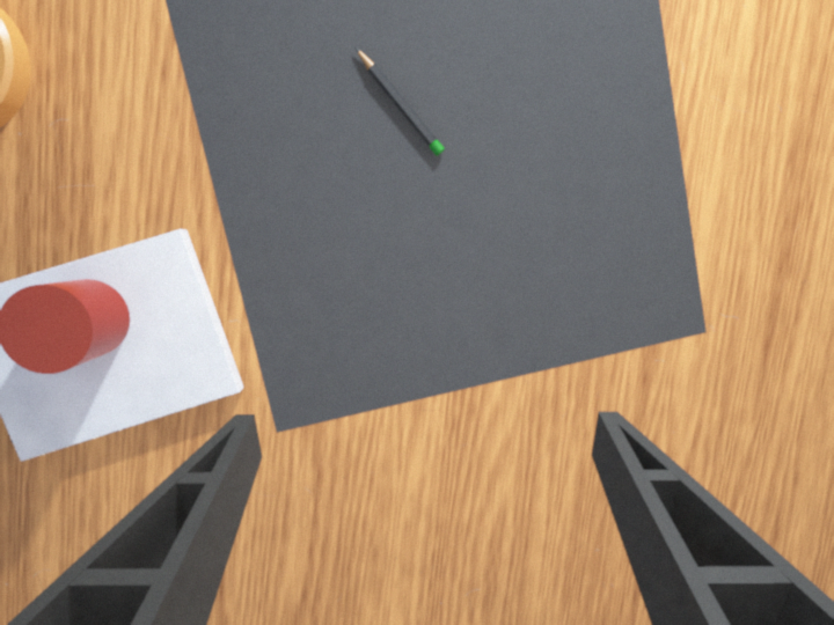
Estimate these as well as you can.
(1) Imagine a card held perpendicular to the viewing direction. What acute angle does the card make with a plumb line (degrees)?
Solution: 81°
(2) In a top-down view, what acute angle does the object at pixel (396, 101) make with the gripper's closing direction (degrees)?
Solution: 50°
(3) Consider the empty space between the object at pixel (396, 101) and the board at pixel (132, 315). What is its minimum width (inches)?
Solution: 6.2 inches
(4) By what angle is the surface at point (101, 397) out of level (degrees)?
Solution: 0°
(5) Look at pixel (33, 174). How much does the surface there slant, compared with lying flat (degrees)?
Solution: 0°
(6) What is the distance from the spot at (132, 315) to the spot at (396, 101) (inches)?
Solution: 8.7 inches
